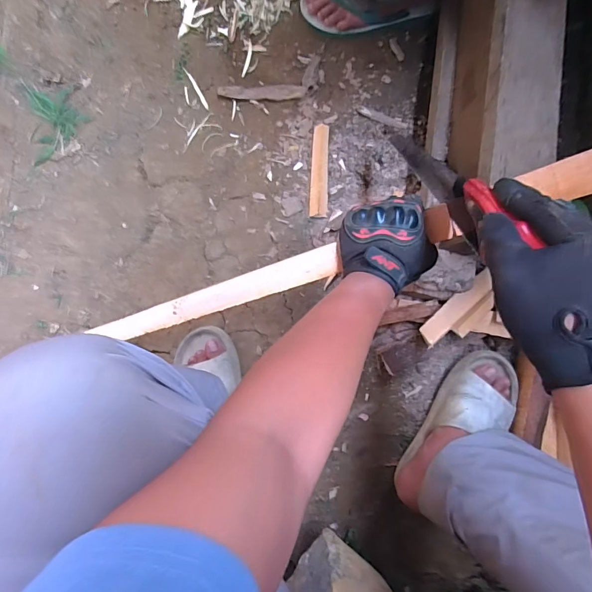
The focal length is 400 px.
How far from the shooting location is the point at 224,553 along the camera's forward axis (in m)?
0.193

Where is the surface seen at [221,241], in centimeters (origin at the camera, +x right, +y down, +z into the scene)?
(-14.3, -10.3, 75.9)

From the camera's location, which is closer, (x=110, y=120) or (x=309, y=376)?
(x=309, y=376)

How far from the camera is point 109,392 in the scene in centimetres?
23.5

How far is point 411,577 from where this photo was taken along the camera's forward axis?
2.236ft

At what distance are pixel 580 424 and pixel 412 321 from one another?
437 mm

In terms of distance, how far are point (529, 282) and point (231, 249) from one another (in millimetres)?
566

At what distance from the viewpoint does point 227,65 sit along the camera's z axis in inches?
31.36

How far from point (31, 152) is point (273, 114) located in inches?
19.31

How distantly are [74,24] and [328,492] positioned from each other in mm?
1042

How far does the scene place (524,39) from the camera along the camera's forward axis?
0.563 metres

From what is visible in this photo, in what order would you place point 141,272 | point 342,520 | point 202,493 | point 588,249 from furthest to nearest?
1. point 141,272
2. point 342,520
3. point 588,249
4. point 202,493

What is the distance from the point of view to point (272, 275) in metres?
0.523

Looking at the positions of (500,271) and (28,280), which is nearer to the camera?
(500,271)

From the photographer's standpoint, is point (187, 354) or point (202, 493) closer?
point (202, 493)

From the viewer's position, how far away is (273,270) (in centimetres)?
52.2

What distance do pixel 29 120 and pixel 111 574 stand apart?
0.902 m

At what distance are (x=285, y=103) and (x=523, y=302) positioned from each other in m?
0.658

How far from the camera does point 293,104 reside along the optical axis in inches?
30.76

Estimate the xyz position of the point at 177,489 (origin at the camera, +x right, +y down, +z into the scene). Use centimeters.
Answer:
(-6.6, 10.7, 22.0)

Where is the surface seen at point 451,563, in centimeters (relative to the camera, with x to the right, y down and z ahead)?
(26.8, 46.1, 68.4)

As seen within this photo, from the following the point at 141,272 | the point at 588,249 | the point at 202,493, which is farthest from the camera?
the point at 141,272

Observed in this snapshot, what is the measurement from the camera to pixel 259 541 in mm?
208
